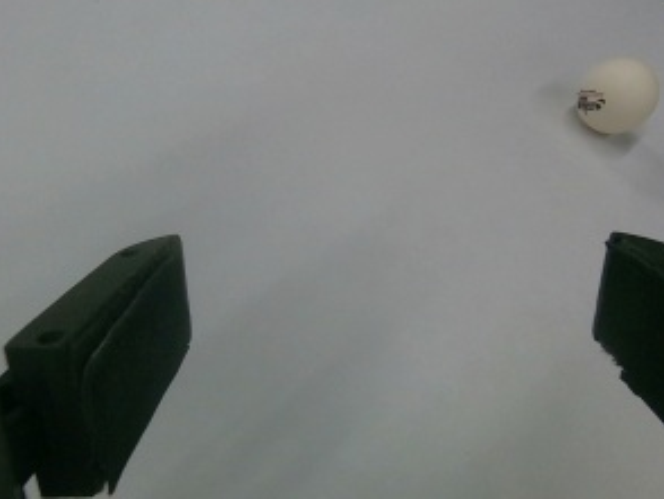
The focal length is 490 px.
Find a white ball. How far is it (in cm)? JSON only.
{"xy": [617, 100], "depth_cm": 25.0}
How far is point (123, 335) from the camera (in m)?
0.064
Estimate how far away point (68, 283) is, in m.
0.172
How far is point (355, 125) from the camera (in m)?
0.243
